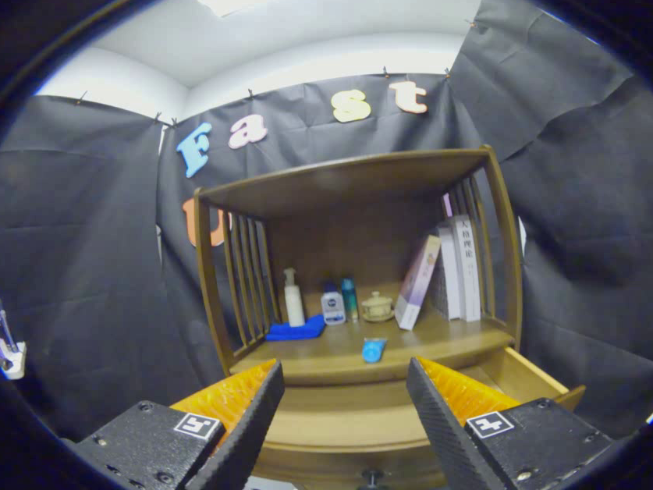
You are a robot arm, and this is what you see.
From where the picture was taken, pixel 185,348 is about 102.6 cm away.
Between the small white bottle near 332,303 and pixel 475,370, the one more in the foreground is pixel 475,370.
From the lens, the white pump bottle near 292,299 is about 68.7 cm away.
In this photo, of the countertop near 450,339 and pixel 312,266, the more distant one is pixel 312,266.
Between pixel 428,190 and pixel 483,240, the lens is nearest to pixel 483,240.
As far as I can tell, pixel 470,317 is 47.2 cm from the camera.
The camera is separated from pixel 295,90 by 131.0 cm.
